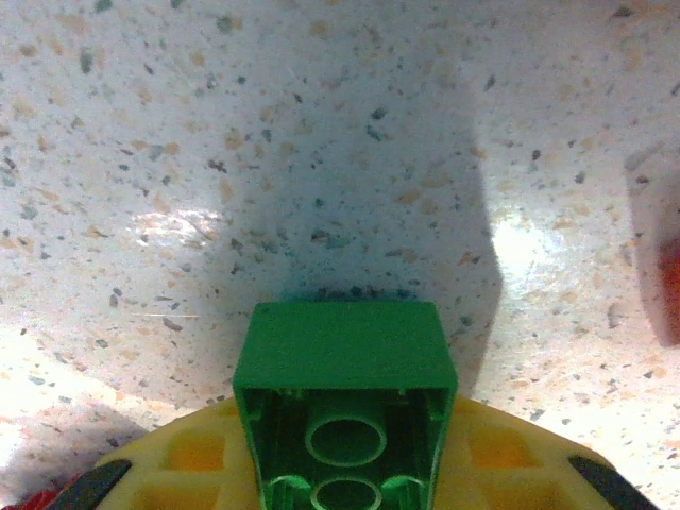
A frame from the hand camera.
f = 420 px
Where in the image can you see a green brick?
(345, 367)

